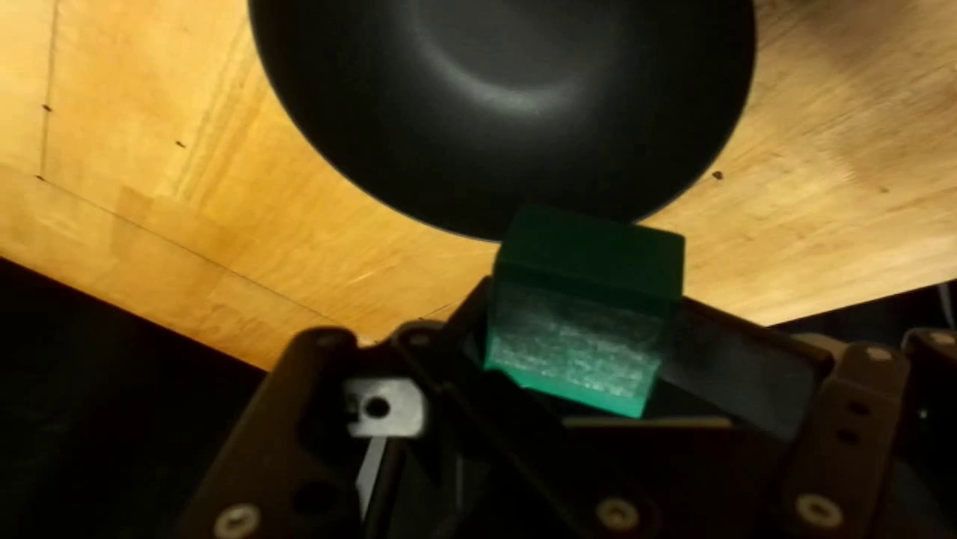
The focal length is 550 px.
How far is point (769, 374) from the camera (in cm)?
11.9
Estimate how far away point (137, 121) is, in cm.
38.0
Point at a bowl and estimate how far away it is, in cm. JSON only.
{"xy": [448, 149], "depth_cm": 28.4}
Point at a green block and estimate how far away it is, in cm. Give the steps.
Location: (587, 299)
Edges: (490, 291), (669, 329)
Size in pixels = √((669 − 490)² + (329 − 291)²) = 183 px
Physical size ≈ 4.1 cm
Depth = focal length × physical size ÷ size in pixels = 550 × 4.1 ÷ 183 = 12.3 cm
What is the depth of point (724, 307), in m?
0.42
